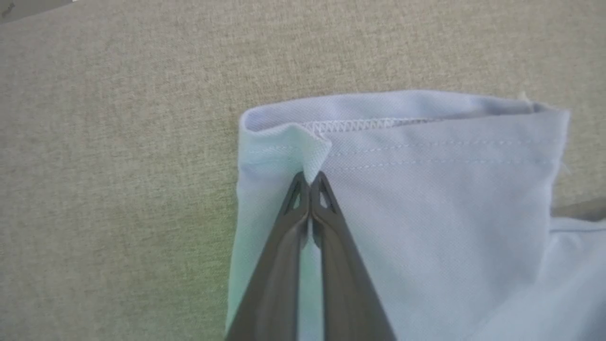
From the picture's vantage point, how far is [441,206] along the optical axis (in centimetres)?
10.6

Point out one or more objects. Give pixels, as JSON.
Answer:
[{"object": "sleeve hem", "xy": [317, 143]}]

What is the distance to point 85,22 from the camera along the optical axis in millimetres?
108

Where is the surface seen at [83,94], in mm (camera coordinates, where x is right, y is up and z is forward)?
(-104, 32, 106)

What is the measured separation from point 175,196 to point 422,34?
13.8cm

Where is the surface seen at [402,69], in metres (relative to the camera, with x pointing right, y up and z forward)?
(0.048, 0.043, 0.107)

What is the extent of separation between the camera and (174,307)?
0.331ft

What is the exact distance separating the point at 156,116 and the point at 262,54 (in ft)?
0.187

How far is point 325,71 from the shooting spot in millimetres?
108

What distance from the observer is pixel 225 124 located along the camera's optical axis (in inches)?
4.19

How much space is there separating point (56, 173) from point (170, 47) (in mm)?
80

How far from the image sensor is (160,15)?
0.109 m

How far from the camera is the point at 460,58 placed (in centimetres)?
10.8

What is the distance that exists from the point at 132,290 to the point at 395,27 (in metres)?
0.173

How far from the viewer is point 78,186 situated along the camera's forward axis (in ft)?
0.337
